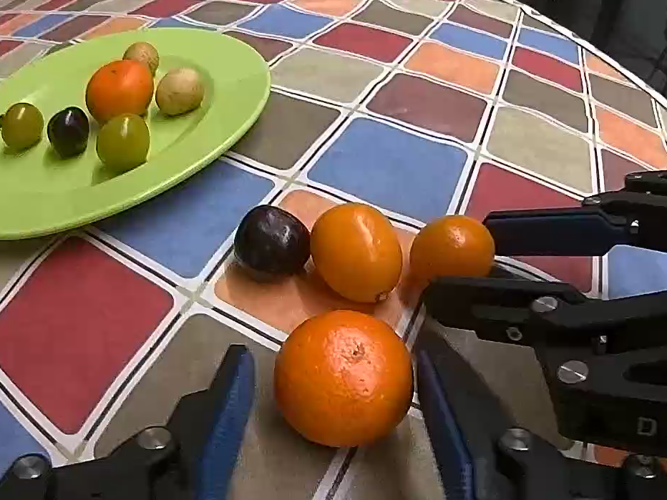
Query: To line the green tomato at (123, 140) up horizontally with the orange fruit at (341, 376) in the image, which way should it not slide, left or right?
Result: Left
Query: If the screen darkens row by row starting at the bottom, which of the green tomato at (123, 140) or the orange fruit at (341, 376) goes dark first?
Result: The orange fruit
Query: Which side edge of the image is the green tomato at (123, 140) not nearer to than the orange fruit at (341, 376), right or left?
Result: Right
